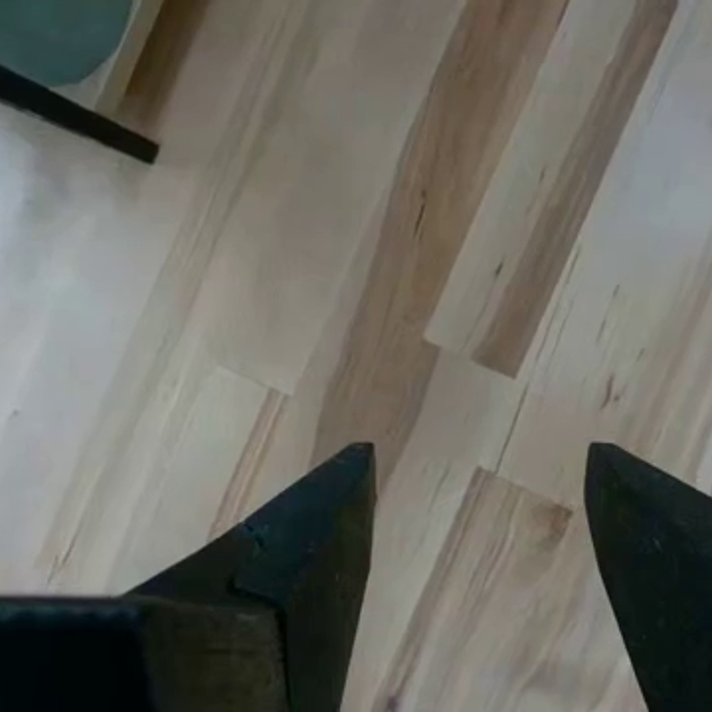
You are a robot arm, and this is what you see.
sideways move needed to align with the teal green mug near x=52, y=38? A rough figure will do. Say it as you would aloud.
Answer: Left sixteen centimetres.
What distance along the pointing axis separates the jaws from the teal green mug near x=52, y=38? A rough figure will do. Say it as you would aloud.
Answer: Seventeen centimetres.
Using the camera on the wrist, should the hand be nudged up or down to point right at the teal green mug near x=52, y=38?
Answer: Up.
